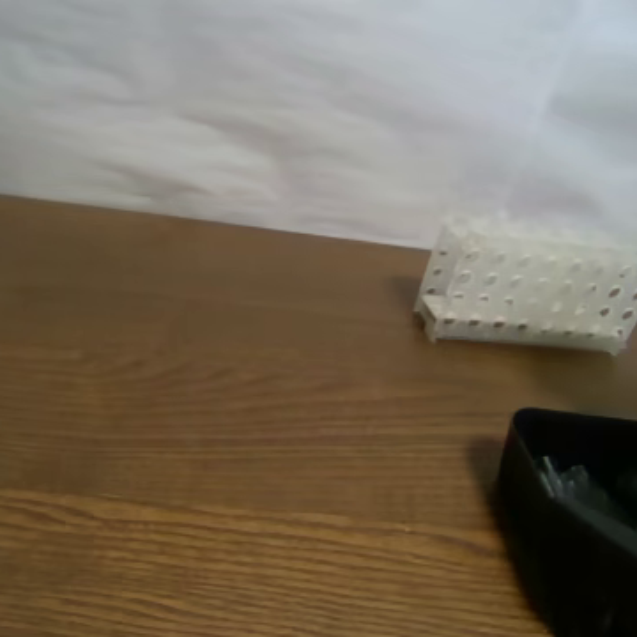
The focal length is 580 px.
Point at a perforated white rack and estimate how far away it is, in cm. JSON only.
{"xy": [524, 285], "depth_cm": 46.3}
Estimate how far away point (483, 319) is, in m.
0.48
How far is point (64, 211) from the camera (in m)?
0.61
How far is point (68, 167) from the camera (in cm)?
60.7
